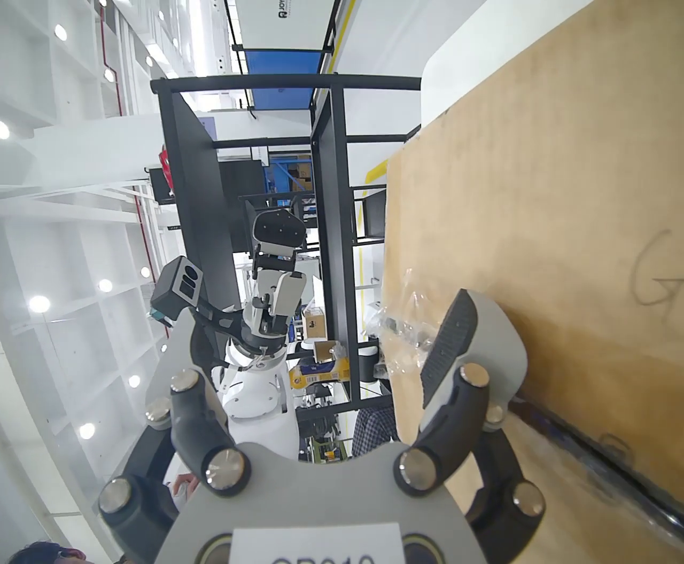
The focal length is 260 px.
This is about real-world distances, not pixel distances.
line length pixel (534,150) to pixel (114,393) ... 507cm
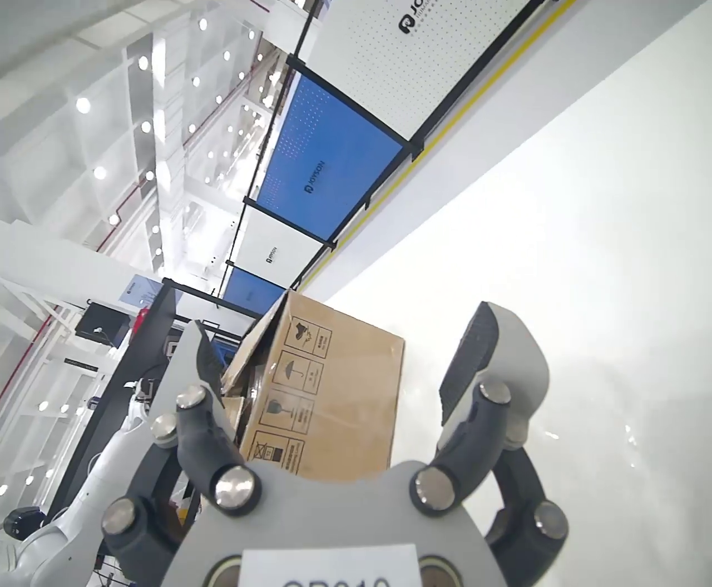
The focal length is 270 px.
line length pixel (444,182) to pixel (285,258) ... 244cm
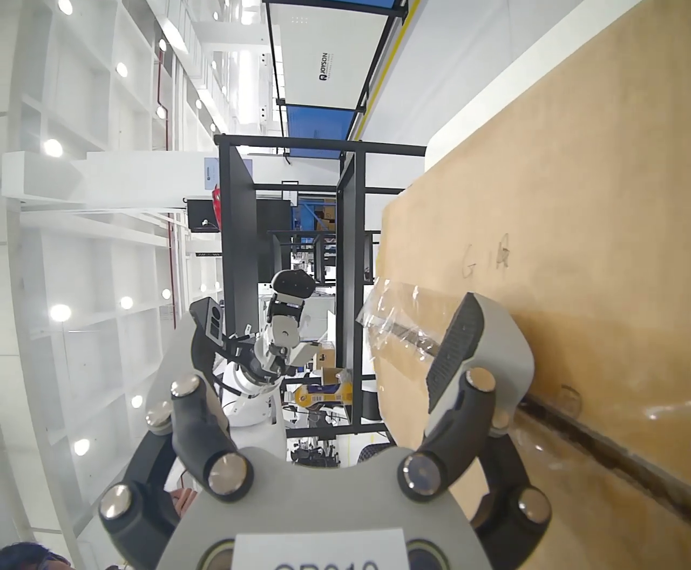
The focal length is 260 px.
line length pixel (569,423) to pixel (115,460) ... 528cm
